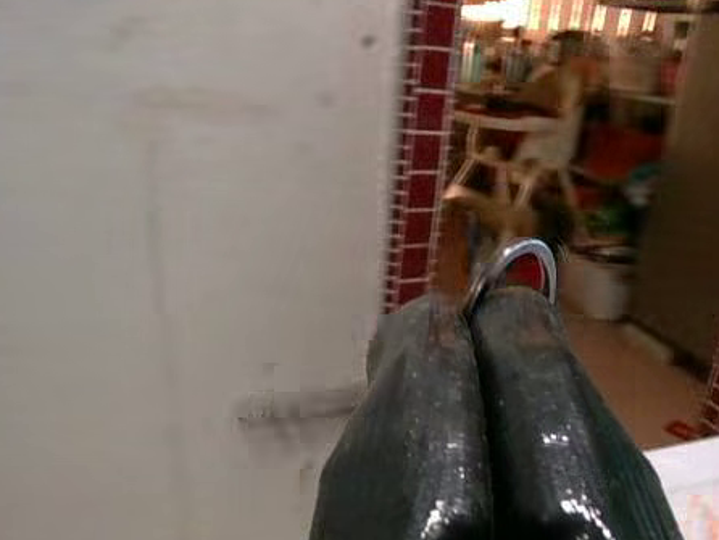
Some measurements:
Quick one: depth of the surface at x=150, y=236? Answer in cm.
Depth: 85cm.

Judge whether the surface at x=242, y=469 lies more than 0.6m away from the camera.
yes

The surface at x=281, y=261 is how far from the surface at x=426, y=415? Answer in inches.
I'd say 34in.

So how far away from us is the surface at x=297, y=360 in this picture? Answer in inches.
The depth is 38in.

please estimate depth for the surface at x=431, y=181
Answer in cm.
That's 92cm.

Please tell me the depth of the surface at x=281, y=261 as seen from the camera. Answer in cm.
I'd say 91cm.

